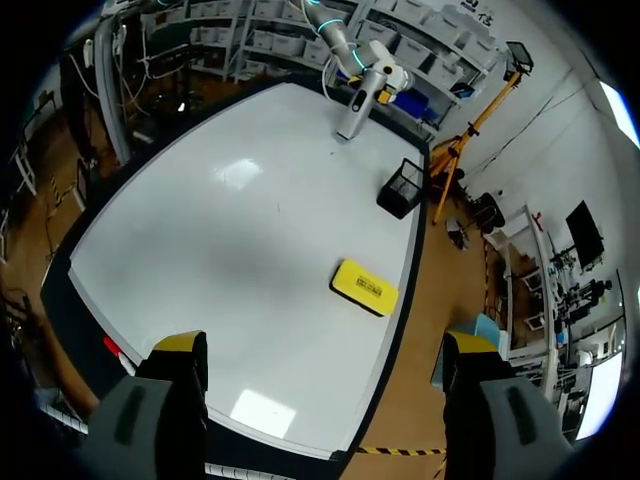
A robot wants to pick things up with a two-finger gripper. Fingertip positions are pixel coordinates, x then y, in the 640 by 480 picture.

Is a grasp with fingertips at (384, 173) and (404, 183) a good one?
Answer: Yes

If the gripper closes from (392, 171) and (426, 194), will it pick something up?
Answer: Yes

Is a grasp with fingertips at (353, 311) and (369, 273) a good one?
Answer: Yes

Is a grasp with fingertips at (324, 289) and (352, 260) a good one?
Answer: No

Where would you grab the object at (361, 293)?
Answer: [[340, 308], [362, 264]]

